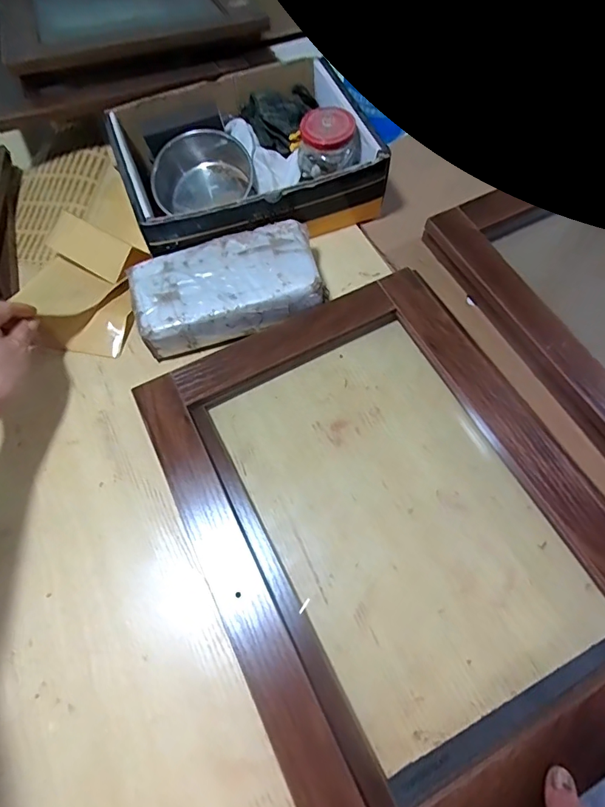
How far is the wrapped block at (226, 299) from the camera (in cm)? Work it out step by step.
Endpoints: (135, 318), (317, 262)
Actual size ≈ 21.9 cm
Size in the image = √((317 - 135)² + (318 - 262)²) = 190 px
Focal length ≈ 450 px
Distance from the camera = focal length · actual size / size in the image = 450 · 21.9 / 190 = 51.9 cm
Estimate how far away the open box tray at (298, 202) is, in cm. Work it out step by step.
Endpoints: (133, 213), (387, 145)
Actual size ≈ 33.0 cm
Size in the image = √((387 - 133)² + (213 - 145)²) = 263 px
Distance from the camera = focal length · actual size / size in the image = 450 · 33.0 / 263 = 56.5 cm
